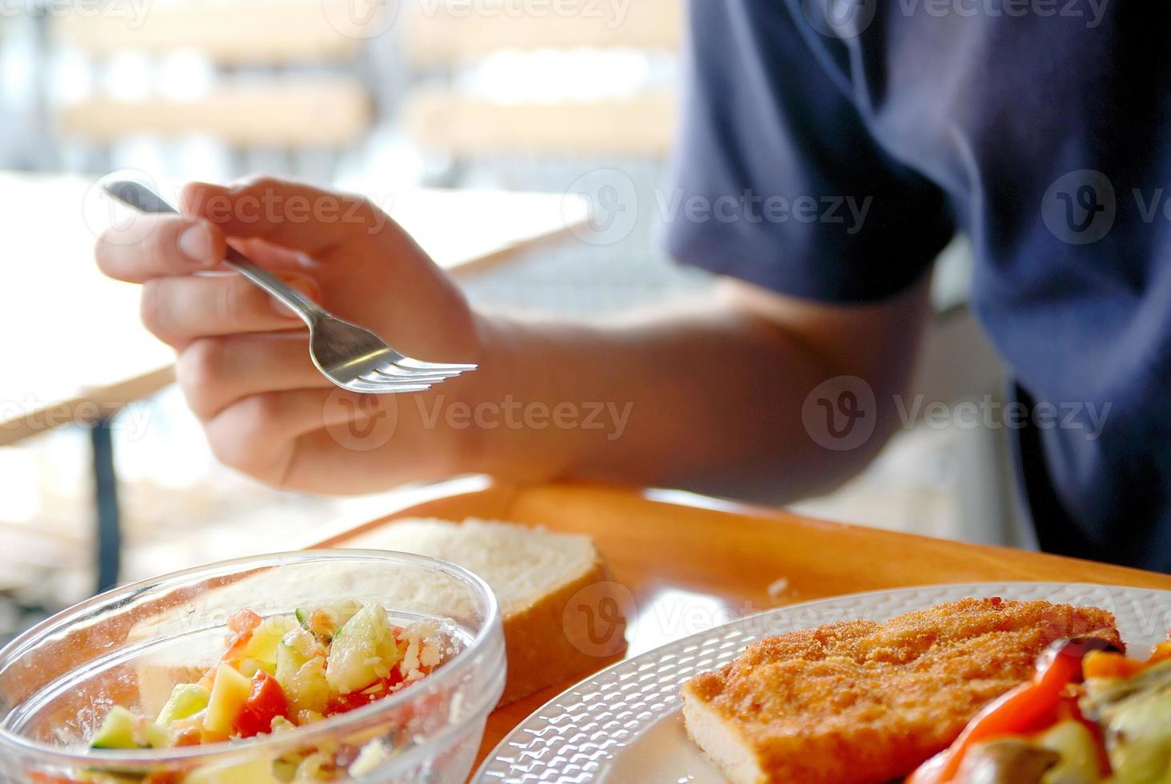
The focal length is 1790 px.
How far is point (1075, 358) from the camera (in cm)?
67.5
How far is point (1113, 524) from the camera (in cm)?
70.7
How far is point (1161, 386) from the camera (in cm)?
63.7
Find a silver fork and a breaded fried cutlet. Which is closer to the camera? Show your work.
Silver fork: at (327, 330), depth ≈ 57.3 cm
Breaded fried cutlet: at (869, 690), depth ≈ 44.8 cm
Comparison: 44.8 < 57.3
Answer: breaded fried cutlet
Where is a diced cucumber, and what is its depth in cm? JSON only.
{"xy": [362, 650], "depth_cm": 44.2}
